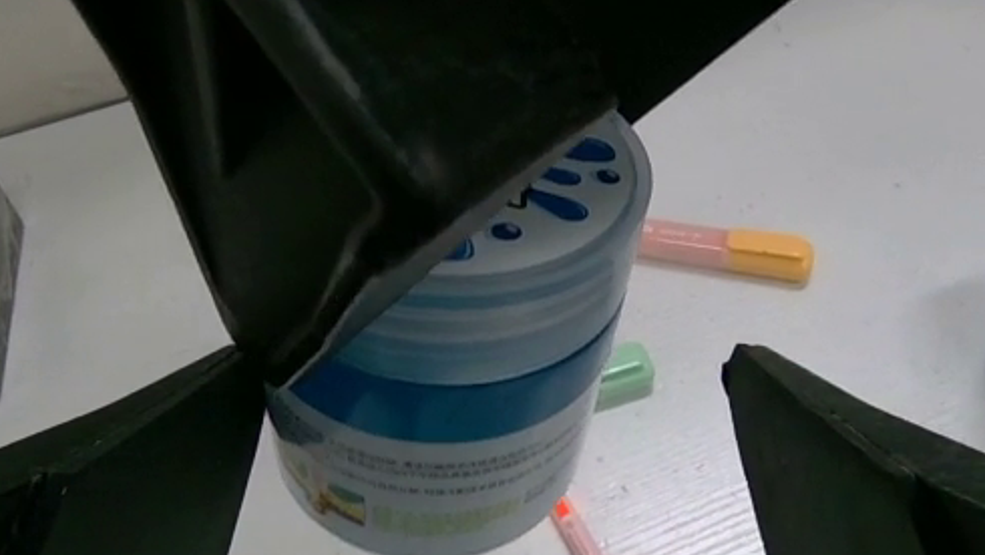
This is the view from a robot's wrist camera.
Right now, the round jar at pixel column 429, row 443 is 1.5 inches from the gripper tips.
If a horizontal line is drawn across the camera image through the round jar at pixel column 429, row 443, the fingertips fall above it.
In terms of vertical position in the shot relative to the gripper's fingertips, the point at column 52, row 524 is further down.
